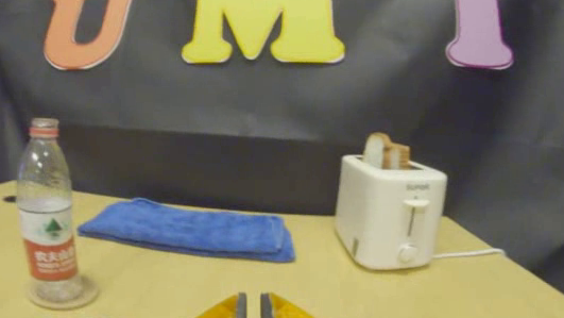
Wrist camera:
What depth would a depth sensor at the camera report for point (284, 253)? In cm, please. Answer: From the lens, point (284, 253) is about 52.2cm away.
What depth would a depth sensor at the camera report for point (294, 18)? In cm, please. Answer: From the lens, point (294, 18) is about 65.3cm away.
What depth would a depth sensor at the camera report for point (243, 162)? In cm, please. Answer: From the lens, point (243, 162) is about 71.6cm away.
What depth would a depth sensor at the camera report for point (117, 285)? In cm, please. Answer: From the lens, point (117, 285) is about 36.8cm away.
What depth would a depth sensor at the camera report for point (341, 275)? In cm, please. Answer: From the lens, point (341, 275) is about 46.8cm away.
